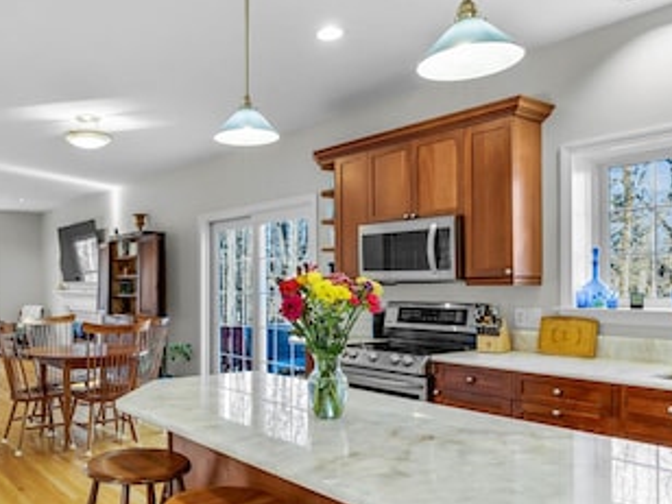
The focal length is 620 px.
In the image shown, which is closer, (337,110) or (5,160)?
(337,110)

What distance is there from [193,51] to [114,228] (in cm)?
504

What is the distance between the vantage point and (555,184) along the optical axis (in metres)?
3.85

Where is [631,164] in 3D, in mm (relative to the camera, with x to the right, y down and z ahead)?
(1538, -460, 3792)

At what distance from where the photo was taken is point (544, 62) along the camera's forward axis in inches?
156

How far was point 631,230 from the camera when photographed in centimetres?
378

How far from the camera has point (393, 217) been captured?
13.8ft

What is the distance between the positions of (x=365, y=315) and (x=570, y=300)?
1535 millimetres

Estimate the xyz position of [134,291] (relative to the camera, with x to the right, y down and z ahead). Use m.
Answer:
(-2.53, 0.49, 7.40)

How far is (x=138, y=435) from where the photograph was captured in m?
4.96

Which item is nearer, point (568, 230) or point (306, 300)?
point (306, 300)

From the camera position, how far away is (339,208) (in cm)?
458

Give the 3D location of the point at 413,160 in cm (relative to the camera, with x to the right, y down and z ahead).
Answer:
(44, -57, 411)

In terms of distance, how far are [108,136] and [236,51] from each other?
215 centimetres

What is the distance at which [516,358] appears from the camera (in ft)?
11.7

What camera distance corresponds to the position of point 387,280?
424cm

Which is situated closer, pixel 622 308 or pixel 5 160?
pixel 622 308

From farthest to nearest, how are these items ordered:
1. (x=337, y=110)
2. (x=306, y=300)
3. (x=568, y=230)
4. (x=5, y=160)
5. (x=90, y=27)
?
(x=5, y=160) → (x=337, y=110) → (x=568, y=230) → (x=90, y=27) → (x=306, y=300)

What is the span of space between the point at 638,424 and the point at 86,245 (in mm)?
7594

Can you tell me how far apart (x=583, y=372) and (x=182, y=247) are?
4658 mm

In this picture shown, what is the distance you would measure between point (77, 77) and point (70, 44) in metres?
0.54

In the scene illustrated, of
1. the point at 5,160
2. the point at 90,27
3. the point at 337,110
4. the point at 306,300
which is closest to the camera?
the point at 306,300

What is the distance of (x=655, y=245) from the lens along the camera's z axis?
3682 mm
